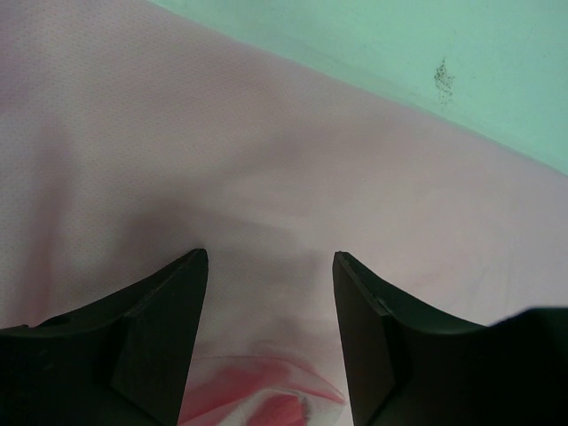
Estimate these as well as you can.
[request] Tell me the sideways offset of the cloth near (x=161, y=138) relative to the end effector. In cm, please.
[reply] 4.0cm left
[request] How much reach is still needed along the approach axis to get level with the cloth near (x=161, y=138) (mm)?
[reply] 24mm
